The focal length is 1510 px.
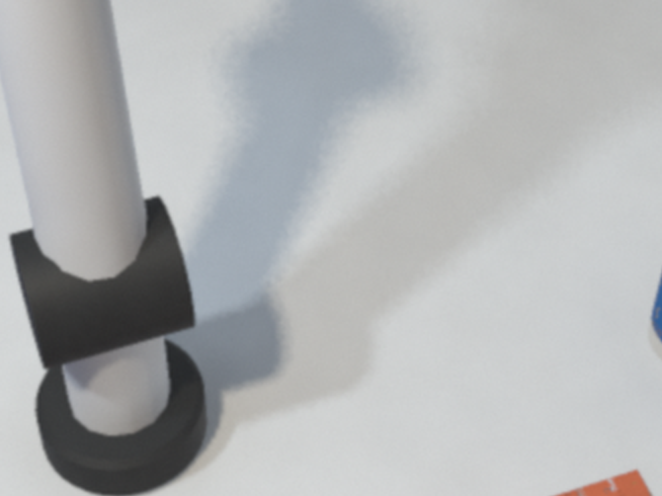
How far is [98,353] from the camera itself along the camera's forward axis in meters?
0.792

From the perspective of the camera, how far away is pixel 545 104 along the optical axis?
1091 mm

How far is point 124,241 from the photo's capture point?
0.763 m

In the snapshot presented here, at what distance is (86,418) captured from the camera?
33.75 inches

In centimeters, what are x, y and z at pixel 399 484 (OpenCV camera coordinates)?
(4.0, 13.6, 88.2)

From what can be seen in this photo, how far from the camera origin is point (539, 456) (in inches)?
35.24

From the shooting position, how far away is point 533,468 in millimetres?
890

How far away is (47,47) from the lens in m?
0.681

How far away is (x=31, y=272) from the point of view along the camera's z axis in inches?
30.05

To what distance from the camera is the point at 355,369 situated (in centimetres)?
93.6
